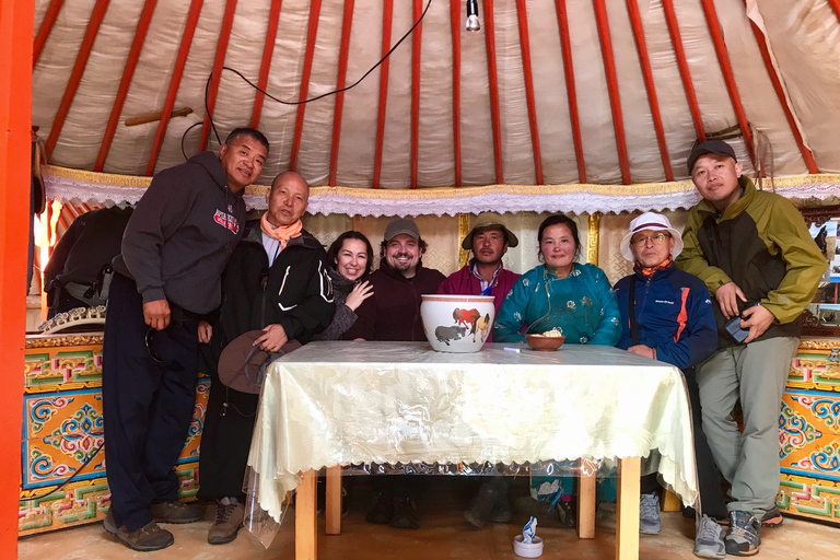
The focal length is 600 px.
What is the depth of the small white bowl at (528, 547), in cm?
211.3
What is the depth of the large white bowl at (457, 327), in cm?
177.6
